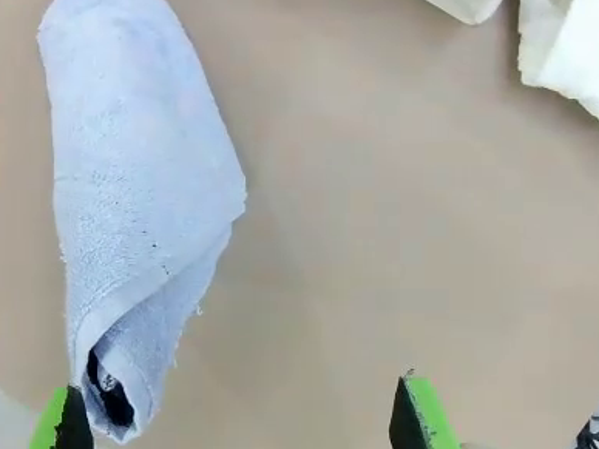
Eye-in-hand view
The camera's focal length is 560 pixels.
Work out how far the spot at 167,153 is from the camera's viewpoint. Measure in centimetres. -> 24.2 cm
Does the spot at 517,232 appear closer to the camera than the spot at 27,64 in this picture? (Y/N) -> N
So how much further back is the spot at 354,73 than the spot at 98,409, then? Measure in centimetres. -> 17.3 cm
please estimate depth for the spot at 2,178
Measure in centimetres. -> 33.2 cm
